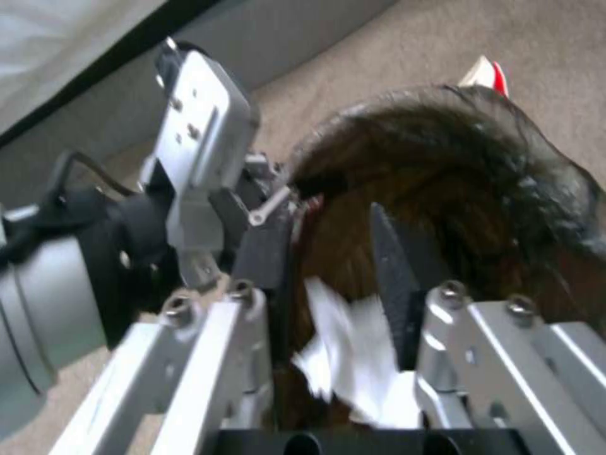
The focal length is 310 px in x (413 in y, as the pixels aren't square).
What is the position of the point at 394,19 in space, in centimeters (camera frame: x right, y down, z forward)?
(25.6, -44.7, 86.9)

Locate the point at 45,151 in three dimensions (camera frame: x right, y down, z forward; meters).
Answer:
(-0.697, -0.155, 0.814)

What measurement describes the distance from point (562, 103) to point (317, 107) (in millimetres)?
536

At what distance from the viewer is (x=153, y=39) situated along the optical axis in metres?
0.732

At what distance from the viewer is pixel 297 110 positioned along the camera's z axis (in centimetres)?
82.5

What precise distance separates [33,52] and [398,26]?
867mm

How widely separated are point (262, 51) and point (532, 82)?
644 millimetres

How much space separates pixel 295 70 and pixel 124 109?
0.474m

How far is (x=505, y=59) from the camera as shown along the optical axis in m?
0.716

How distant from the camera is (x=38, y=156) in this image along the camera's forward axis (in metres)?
0.817

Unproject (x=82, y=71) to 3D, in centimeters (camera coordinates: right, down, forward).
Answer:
(-52.4, -27.6, 71.3)

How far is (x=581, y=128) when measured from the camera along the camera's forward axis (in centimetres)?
59.1

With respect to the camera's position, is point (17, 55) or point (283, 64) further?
point (283, 64)

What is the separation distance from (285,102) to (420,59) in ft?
1.196

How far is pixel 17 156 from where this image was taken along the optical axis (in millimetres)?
796

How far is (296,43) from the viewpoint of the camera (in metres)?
0.828

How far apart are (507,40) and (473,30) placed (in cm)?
8.2

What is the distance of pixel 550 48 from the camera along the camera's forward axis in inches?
27.45

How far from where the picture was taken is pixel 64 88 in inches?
28.32

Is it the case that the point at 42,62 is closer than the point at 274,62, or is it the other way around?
the point at 42,62

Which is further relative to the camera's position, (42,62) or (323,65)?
(323,65)
